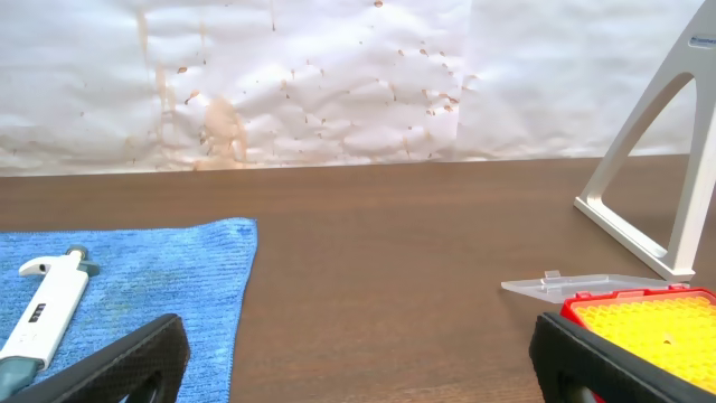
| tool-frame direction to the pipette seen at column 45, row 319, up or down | down |
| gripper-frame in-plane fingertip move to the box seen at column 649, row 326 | right by 203 mm / down by 117 mm |
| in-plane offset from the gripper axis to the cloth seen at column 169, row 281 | left by 197 mm / down by 161 mm |
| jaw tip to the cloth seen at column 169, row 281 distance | 329 mm |
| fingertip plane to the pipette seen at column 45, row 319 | 132 mm |
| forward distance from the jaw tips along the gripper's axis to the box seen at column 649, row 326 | 130 mm |
